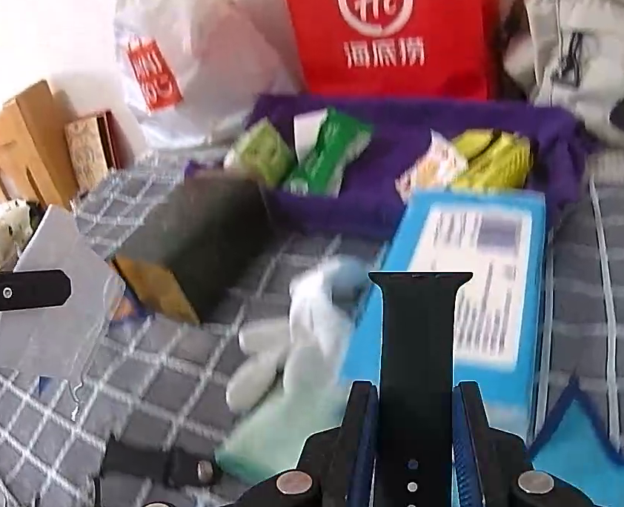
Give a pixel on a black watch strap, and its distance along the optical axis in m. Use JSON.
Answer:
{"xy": [415, 442], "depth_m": 0.110}

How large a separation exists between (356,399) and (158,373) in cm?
24.2

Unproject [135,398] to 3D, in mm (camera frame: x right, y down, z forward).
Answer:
(-130, 99, 299)

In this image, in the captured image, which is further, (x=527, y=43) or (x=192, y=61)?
(x=192, y=61)

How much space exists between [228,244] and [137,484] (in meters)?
0.188

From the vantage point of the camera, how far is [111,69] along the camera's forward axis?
83.2 centimetres

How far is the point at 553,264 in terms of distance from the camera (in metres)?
0.293

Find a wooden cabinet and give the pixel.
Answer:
(12, 144)

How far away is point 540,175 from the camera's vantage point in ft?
1.111

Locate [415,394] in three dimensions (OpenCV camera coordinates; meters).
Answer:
(0.027, 0.039, 0.118)

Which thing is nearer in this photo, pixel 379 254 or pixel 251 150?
pixel 379 254

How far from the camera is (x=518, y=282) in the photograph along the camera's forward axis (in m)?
0.217

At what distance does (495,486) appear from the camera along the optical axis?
74 mm

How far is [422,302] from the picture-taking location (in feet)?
0.441

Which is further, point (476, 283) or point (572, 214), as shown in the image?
point (572, 214)

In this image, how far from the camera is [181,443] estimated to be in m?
0.262

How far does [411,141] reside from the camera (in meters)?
0.472

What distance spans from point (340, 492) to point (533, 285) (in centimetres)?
17.8

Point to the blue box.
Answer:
(465,293)

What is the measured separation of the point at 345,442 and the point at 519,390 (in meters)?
0.116
